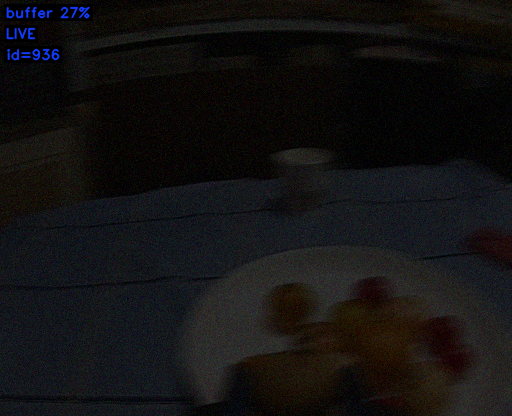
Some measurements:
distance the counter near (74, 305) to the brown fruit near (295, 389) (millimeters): 351
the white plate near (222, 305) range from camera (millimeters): 331
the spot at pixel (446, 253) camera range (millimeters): 447
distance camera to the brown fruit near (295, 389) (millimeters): 102
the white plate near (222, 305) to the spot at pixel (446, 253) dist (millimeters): 291
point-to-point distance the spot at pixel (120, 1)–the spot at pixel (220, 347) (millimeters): 1235
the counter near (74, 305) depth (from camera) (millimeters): 382
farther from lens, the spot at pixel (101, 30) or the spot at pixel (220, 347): spot at pixel (101, 30)
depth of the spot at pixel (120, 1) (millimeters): 1131
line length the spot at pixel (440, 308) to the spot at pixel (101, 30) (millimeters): 1293
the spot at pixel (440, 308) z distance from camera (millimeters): 327
